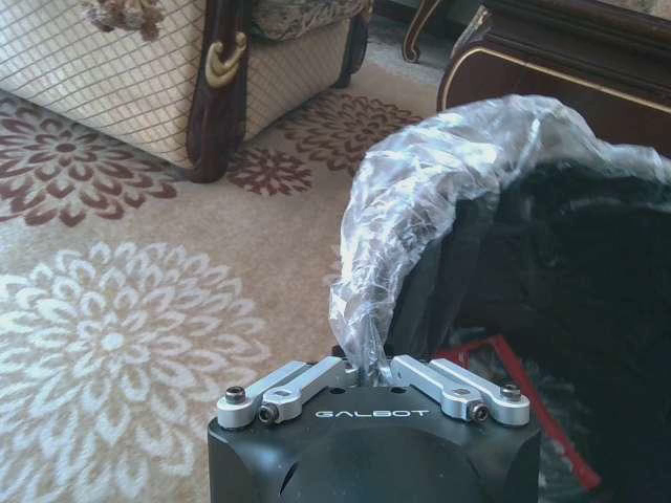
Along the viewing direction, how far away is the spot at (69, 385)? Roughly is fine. About 55 centimeters from the camera.
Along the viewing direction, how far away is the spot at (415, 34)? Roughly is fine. About 190 centimeters from the camera.
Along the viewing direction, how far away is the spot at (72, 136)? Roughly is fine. About 97 centimeters from the camera.
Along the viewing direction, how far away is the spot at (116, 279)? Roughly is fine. About 70 centimeters from the camera.
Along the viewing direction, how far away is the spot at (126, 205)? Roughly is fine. About 84 centimeters from the camera.
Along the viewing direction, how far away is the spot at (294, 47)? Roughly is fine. About 105 centimeters from the camera.
